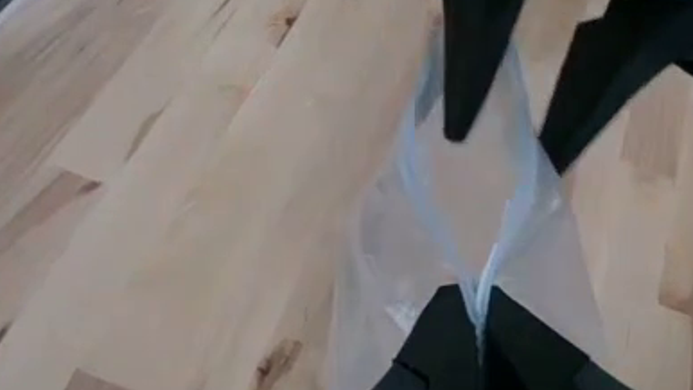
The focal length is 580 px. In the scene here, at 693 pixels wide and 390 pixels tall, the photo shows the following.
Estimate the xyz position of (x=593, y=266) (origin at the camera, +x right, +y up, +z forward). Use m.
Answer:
(0.163, -0.047, 0.367)

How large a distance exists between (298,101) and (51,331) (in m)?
0.209

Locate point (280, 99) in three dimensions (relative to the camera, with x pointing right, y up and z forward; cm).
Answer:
(-4.4, 6.6, 42.0)

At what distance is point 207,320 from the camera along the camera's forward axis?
34.2 centimetres

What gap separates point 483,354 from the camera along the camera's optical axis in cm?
8.0

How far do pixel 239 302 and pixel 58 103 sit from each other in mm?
187

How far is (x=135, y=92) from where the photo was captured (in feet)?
1.366

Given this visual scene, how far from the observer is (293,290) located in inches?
13.89

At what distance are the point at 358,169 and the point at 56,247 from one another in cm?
18.7

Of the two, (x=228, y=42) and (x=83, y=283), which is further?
(x=228, y=42)

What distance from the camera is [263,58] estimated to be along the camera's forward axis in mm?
437

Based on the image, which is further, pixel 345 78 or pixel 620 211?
pixel 345 78

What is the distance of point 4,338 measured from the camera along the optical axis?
1.094 feet

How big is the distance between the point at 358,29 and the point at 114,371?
29.0 centimetres

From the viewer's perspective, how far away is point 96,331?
1.107 ft

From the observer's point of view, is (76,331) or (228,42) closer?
(76,331)

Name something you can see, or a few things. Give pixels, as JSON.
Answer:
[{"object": "bag", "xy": [473, 277]}]

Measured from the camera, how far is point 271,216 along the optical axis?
376 mm
